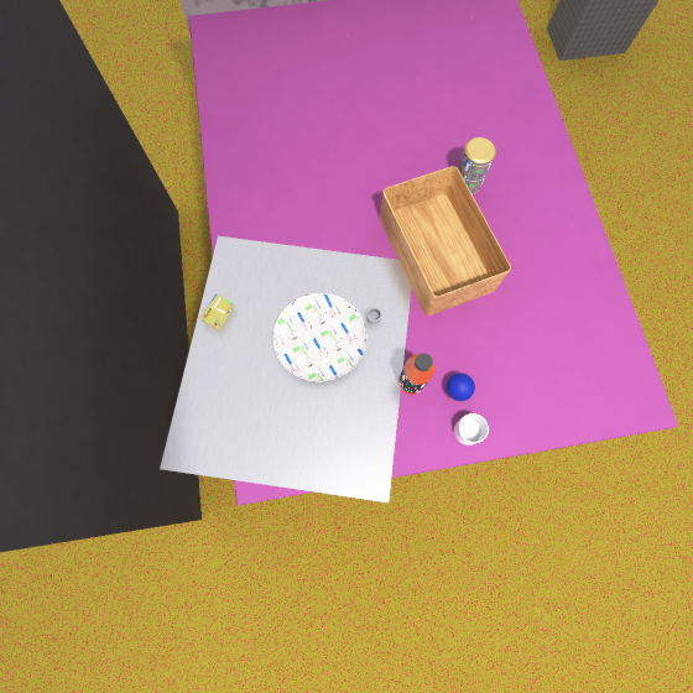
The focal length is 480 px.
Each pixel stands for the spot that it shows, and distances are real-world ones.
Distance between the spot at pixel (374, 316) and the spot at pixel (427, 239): 8.8in
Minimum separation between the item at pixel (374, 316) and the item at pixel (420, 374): 4.6in
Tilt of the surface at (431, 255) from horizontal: 0 degrees
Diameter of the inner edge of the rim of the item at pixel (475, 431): 2.1in
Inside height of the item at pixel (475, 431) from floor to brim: 1.7in
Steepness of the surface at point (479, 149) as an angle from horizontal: 0 degrees
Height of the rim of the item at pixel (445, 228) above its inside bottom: 3.8in
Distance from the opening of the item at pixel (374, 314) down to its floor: 0.7in
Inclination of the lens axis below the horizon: 72 degrees
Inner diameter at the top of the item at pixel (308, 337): 7.5in
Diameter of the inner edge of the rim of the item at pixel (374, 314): 1.0in
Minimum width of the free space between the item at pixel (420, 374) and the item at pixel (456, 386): 1.5in
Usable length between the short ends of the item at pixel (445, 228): 10.3in
